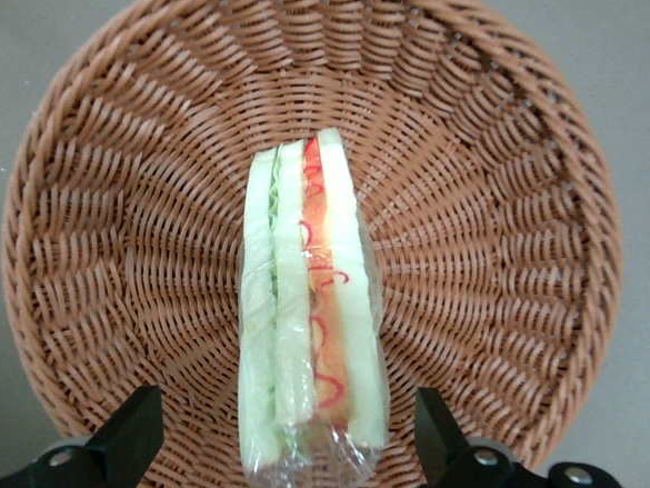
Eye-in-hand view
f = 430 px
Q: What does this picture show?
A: A plastic-wrapped sandwich lies in a round brown wicker basket, with two black gripper fingers reaching in from the bottom.
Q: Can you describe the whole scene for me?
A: A round, woven brown basket sits on a plain grey surface and is seen from above. Inside it is a wrapped sandwich with pale bread, a green filling on one side and an orange-red one on the other. Two black gripper fingers with visible screws come in from the bottom corners.
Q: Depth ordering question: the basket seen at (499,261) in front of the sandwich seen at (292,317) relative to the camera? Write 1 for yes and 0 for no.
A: 0
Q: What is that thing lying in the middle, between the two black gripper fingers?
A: It is a sandwich in clear plastic wrapping.
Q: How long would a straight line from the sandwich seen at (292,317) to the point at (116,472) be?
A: 6.9 centimeters.
